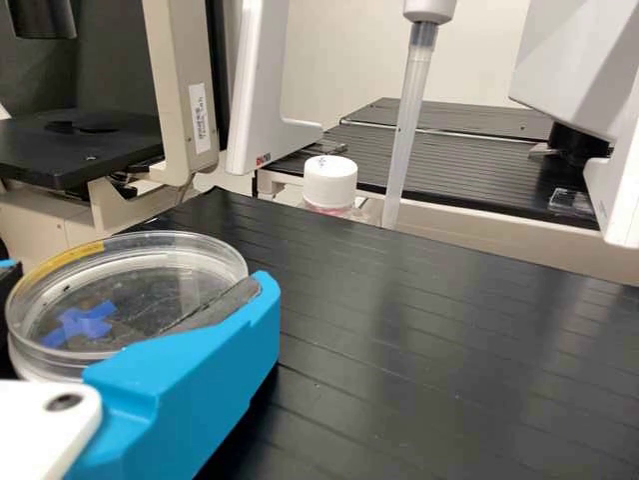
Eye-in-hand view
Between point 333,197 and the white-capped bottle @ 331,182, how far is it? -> ~9 millimeters
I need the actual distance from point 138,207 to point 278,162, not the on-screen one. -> ~95 millimeters
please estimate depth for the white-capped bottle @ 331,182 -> ~258 millimeters
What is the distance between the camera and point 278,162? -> ~307 millimeters
